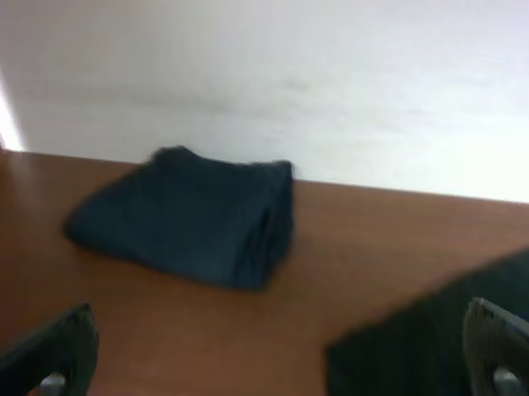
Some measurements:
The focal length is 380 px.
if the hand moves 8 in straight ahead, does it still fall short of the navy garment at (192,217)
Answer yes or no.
yes
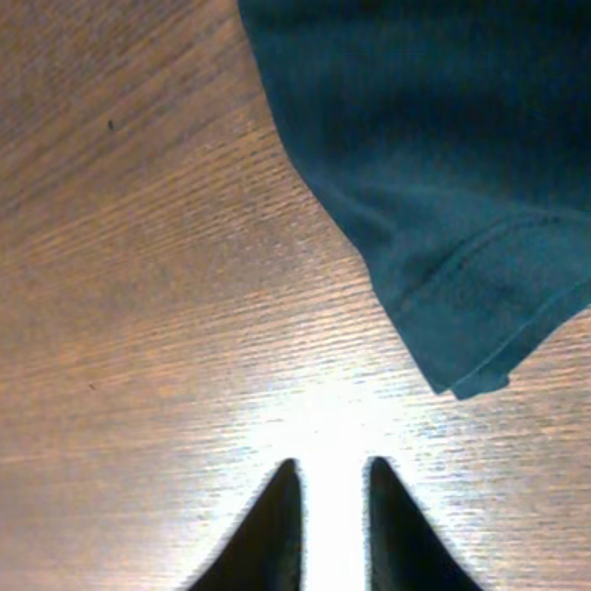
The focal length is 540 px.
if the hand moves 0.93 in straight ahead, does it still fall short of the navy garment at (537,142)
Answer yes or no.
yes
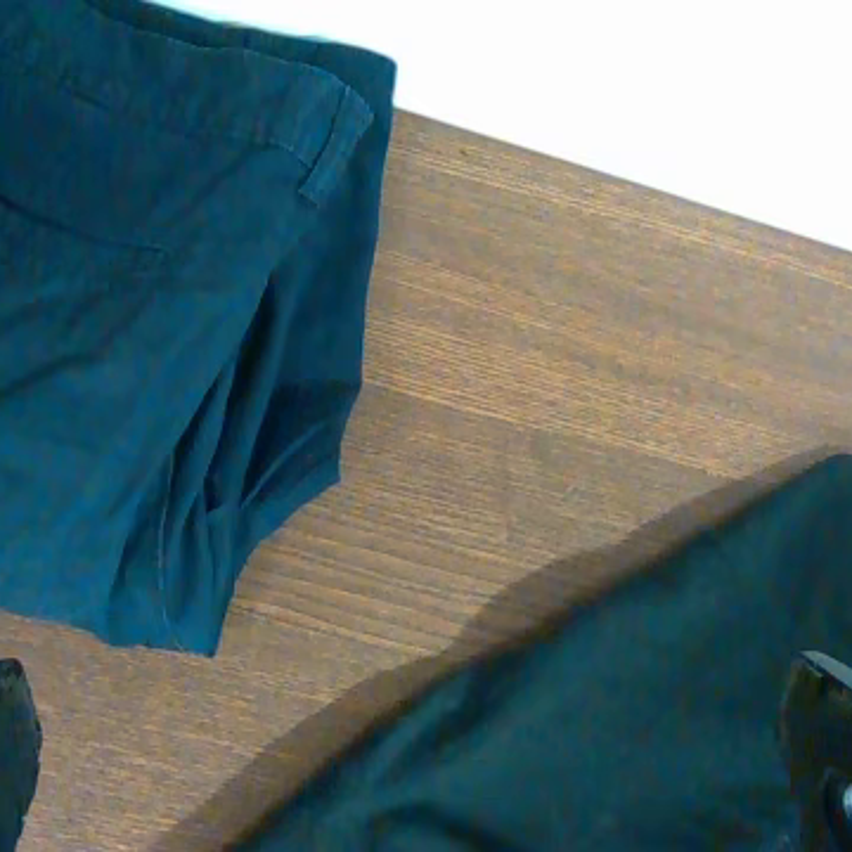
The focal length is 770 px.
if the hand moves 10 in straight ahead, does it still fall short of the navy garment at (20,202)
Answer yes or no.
no
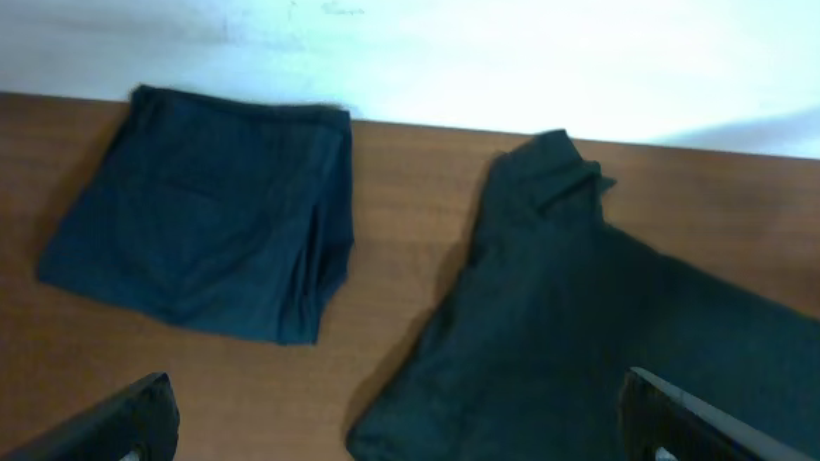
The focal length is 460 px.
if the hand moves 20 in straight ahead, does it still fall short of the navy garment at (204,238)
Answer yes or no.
no
